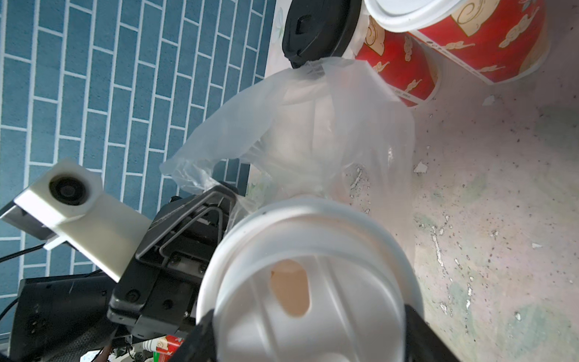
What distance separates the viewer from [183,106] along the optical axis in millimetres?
663

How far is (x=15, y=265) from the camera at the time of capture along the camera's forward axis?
21.95 inches

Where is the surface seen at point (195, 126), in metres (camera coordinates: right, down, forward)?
(-0.254, -0.139, 0.689)

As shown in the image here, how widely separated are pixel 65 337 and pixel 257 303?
209 mm

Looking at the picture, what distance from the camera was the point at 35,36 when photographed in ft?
1.654

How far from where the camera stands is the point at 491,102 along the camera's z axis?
0.805ft

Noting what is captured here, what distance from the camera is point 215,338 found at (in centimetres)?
8.5

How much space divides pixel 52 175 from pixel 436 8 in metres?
0.243

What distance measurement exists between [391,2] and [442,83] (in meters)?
0.189

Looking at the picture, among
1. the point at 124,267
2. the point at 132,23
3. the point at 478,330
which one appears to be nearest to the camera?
the point at 124,267

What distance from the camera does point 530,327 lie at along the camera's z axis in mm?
211

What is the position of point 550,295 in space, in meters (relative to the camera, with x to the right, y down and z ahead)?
(0.225, 0.091, 0.202)

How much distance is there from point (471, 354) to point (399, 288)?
25.3 cm

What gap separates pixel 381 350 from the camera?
0.271 feet

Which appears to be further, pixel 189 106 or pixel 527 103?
pixel 189 106

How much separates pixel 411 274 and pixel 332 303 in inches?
1.28

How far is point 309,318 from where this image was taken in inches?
3.32

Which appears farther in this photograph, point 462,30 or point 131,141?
point 131,141

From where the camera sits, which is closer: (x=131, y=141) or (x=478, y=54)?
(x=478, y=54)

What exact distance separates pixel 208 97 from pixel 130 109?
185 mm

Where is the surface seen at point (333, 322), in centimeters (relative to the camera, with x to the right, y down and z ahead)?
(1.5, 4.4, 8.3)

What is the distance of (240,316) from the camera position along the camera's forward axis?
85mm

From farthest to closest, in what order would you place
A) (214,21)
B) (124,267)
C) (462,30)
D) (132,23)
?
(214,21)
(132,23)
(124,267)
(462,30)
